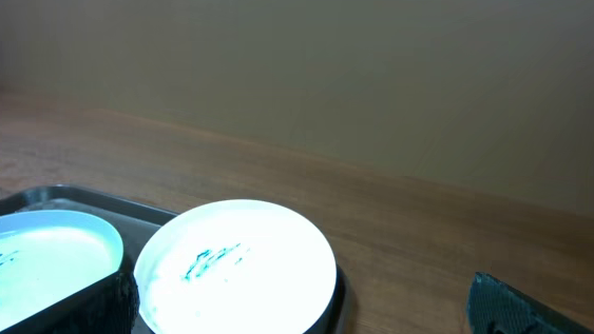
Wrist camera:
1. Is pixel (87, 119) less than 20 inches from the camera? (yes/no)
No.
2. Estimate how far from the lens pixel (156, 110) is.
Depth: 28.6 inches.
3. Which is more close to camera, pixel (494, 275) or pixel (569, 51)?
Pixel (494, 275).
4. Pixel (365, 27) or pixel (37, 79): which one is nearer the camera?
Pixel (365, 27) is closer to the camera.
